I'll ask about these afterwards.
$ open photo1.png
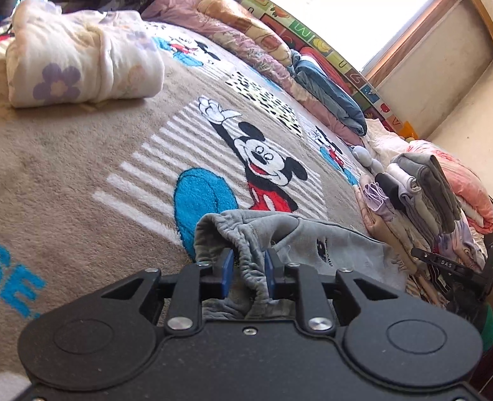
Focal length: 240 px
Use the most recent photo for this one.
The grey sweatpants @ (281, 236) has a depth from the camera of 8.8 inches.
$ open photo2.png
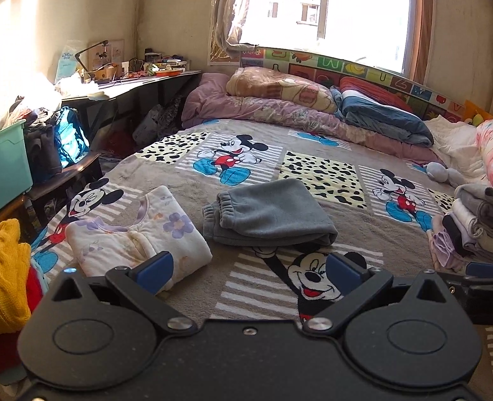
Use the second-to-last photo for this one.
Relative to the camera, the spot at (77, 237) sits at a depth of 5.1 inches.
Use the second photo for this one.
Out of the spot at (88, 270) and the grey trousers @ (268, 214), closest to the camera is the spot at (88, 270).
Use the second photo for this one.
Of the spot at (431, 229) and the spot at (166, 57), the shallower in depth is the spot at (431, 229).
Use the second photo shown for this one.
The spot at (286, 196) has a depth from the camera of 20.8 inches.
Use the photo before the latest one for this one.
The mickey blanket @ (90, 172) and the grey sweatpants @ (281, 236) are 7.1 inches apart.
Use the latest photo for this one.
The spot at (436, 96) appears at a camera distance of 44.0 inches.
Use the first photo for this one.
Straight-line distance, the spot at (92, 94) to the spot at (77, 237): 6.5 inches.
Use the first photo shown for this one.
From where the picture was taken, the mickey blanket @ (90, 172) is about 6.5 inches away.
